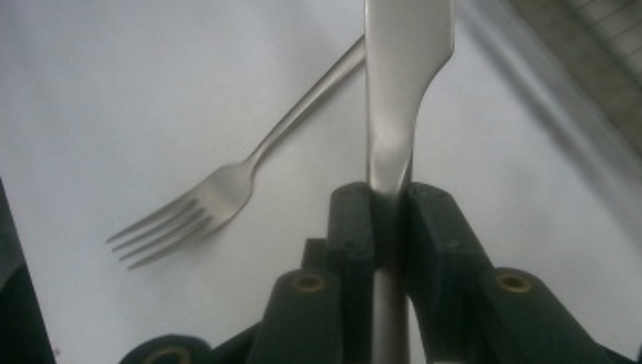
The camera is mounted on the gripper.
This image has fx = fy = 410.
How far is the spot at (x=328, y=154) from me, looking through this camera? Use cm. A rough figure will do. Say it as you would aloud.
nineteen centimetres
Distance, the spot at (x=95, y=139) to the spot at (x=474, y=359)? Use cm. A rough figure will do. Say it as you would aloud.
twenty-one centimetres
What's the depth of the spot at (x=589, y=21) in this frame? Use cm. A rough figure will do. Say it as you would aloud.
fifteen centimetres
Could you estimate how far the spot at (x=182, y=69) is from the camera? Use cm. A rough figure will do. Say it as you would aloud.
twenty-two centimetres
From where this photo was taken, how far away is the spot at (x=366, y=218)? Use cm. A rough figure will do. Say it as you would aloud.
eight centimetres
